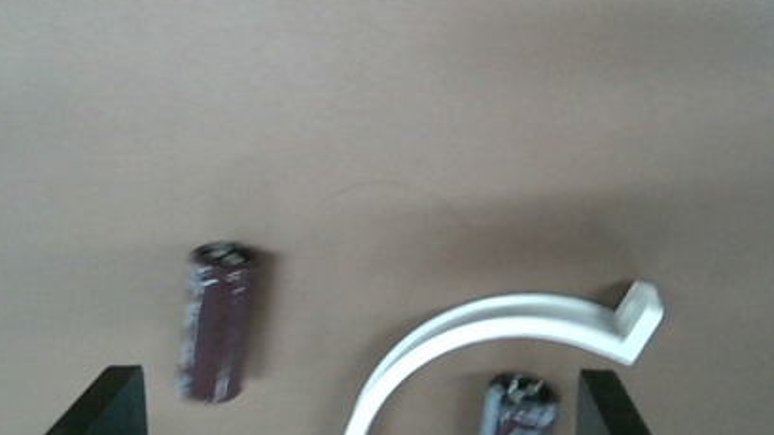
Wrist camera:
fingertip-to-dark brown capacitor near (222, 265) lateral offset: 0.066 m left
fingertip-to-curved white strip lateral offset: 0.094 m right
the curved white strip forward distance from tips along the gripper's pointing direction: 0.124 m
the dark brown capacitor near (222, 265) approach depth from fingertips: 0.137 m
